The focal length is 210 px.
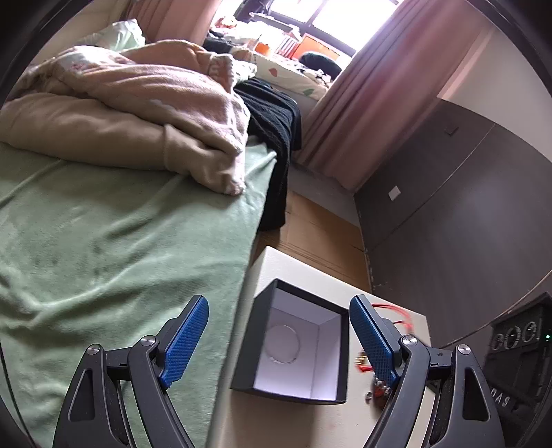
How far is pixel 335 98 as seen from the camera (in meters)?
1.139

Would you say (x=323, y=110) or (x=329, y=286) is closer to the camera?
(x=329, y=286)

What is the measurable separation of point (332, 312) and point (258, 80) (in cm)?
137.3

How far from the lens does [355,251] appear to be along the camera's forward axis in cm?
125.5

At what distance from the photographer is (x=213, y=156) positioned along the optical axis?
0.313 meters

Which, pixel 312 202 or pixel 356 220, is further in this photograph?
pixel 356 220

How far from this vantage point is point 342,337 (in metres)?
0.217

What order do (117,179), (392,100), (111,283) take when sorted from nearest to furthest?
(111,283)
(117,179)
(392,100)

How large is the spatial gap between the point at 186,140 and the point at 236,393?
336 millimetres

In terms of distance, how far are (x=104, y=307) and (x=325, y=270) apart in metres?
0.970

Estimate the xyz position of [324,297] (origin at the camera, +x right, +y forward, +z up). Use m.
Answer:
(0.071, 0.310, -0.088)

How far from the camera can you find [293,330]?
247 mm

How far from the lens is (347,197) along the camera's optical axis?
5.451 feet

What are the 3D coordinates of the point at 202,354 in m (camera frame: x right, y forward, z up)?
(-0.078, 0.186, -0.119)

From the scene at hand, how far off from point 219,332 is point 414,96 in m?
1.679

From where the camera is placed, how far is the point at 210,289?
0.237m

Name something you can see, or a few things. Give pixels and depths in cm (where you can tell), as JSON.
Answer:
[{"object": "green sheet", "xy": [103, 241], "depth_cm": 18.7}, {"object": "thin clear bangle", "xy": [283, 344]}, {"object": "white table", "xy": [276, 272], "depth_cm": 29.6}]

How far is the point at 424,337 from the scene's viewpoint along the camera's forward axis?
1.189ft
